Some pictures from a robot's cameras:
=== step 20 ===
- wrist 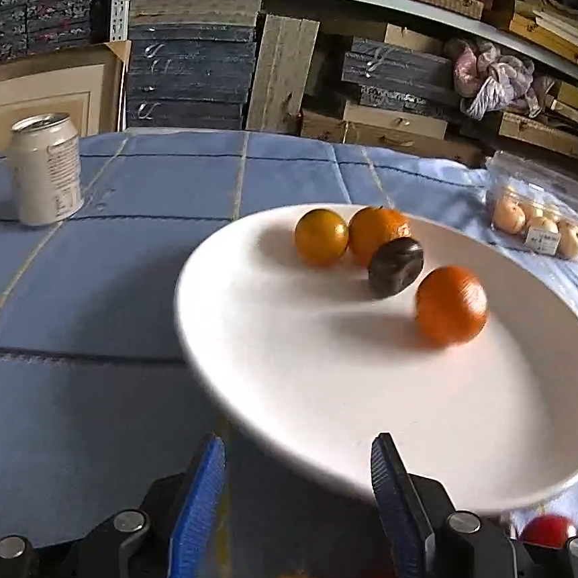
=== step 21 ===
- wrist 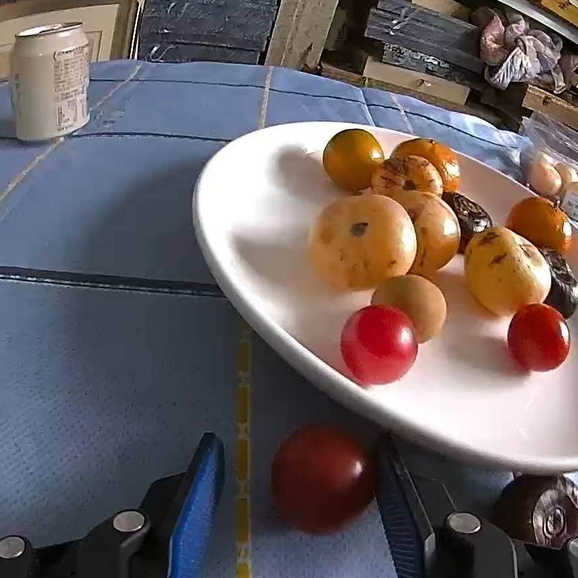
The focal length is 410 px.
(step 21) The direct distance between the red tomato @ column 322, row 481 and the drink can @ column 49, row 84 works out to 30.1 cm.
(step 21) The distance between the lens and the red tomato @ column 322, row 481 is 10.2 cm.
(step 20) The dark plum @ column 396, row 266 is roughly 4.2 cm across.
